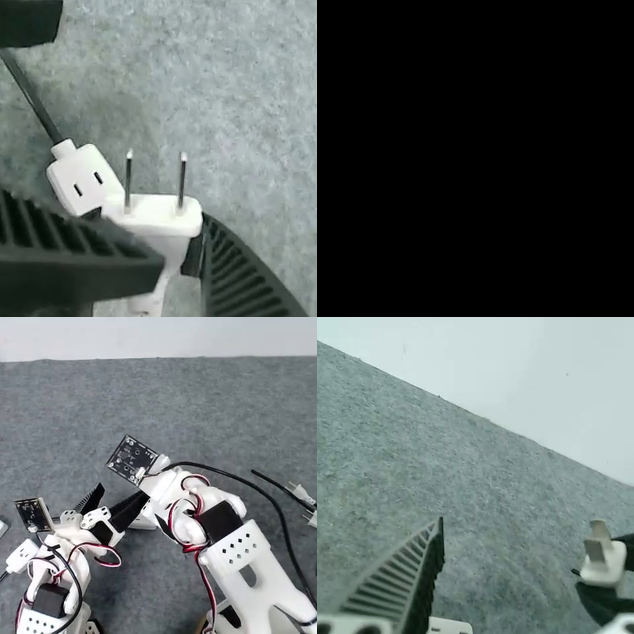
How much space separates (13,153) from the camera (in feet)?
0.787

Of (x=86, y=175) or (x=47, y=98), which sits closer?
(x=86, y=175)

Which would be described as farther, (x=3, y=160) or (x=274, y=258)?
(x=274, y=258)

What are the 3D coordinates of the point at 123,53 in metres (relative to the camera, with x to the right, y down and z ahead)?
(-0.021, -0.063, 0.263)

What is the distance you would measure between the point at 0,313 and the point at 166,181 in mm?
176

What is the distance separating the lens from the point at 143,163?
25.6cm

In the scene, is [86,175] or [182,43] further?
[182,43]

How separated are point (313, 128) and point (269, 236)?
7.9 cm

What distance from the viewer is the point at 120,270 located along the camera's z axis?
0.259ft

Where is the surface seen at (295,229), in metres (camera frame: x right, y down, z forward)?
(0.086, 0.045, 0.274)

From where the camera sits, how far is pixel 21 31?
0.449 feet

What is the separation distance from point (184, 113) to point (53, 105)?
0.253 feet

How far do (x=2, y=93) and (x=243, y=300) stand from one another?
194mm

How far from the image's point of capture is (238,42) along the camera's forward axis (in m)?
0.285

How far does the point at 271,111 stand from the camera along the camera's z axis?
284mm

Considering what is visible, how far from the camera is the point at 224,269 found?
4.00 inches

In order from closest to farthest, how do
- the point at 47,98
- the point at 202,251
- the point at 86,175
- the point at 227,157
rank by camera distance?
the point at 202,251, the point at 86,175, the point at 47,98, the point at 227,157

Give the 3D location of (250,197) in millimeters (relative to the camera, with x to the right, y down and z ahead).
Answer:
(57, 24, 269)

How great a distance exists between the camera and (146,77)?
0.265 meters

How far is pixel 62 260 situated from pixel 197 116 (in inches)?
8.05

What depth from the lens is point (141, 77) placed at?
0.264 m

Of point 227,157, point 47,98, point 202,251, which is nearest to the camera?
point 202,251

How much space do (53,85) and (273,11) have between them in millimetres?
157
